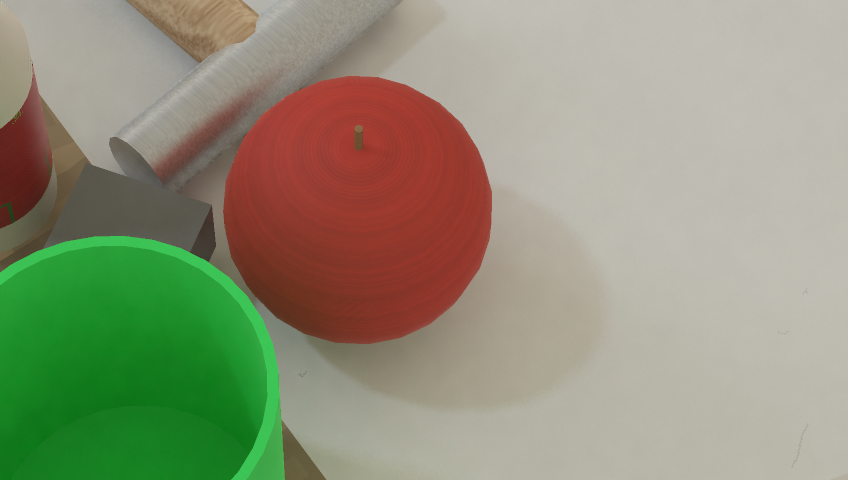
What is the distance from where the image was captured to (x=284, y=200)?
0.686 meters

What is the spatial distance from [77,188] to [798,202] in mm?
232

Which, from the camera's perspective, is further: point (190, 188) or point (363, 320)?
point (190, 188)

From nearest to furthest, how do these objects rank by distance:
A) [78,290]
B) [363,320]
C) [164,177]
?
[78,290] < [363,320] < [164,177]

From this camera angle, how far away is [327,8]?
0.770m

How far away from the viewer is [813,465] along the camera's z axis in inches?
28.57

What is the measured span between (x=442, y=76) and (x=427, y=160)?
0.339 ft

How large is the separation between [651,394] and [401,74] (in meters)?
0.140

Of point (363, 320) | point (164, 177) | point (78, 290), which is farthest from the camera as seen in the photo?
point (164, 177)

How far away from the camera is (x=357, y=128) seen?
678 millimetres

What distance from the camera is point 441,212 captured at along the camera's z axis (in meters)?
0.689

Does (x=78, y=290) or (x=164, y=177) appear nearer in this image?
(x=78, y=290)

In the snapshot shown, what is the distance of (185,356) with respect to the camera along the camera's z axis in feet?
2.254

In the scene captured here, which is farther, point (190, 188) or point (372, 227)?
point (190, 188)

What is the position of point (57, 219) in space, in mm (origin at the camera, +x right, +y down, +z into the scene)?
(-118, -7, 758)

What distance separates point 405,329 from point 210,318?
2.97 inches

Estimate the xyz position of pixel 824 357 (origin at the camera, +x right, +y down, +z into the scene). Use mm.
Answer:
(126, 37, 743)

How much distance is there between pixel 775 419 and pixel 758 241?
0.063 meters

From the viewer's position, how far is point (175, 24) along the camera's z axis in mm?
773

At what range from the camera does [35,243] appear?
754mm

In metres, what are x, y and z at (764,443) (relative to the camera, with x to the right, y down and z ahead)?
(0.105, 0.063, 0.729)

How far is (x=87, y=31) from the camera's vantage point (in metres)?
0.793
